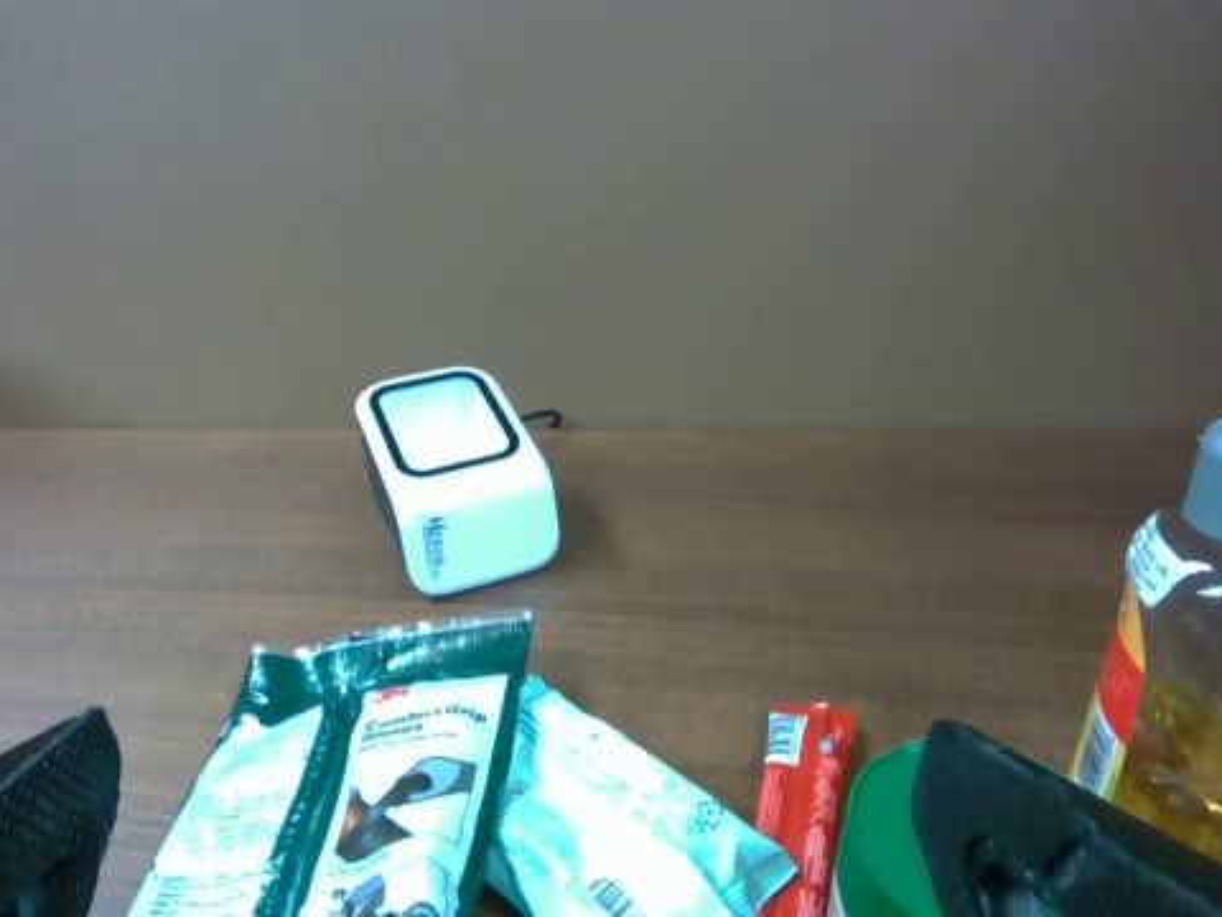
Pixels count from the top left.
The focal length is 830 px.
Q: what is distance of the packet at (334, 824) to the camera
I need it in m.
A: Seen from the camera, the packet at (334, 824) lies at a depth of 0.285 m.
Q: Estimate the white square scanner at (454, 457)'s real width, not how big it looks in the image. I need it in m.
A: In reality, the white square scanner at (454, 457) is 0.092 m wide.
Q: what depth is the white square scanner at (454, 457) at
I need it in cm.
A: The white square scanner at (454, 457) has a depth from the camera of 45.5 cm.
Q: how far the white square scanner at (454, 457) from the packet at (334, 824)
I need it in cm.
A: The vector from the white square scanner at (454, 457) to the packet at (334, 824) has a length of 21.4 cm.
